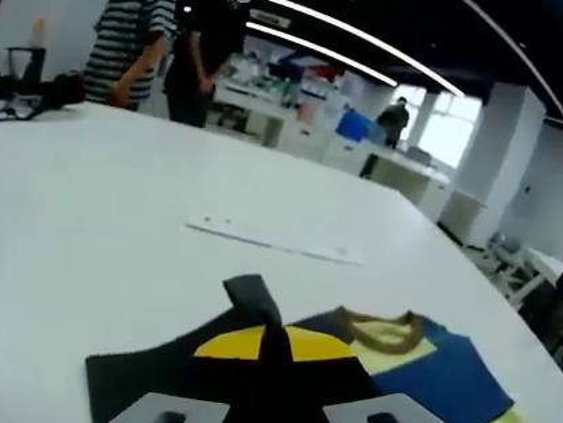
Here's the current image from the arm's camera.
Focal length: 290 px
### Estimate how far from the lens the spot at (97, 294) is. I need it in m.
0.22 meters.

### Which is further off, the spot at (507, 267) or the spot at (466, 171)?
The spot at (466, 171).

### Which sits further from the lens, the spot at (501, 88) or the spot at (484, 360)?
The spot at (501, 88).

### Which has the lower depth value, the spot at (349, 66) or the spot at (202, 279)?
The spot at (202, 279).

### The spot at (349, 66) to the spot at (507, 267), how far? I need it in m.
5.26 meters.

### What is the distance between the spot at (484, 360) and the spot at (466, 171), measured point to point? I need it in m.
4.30 meters.

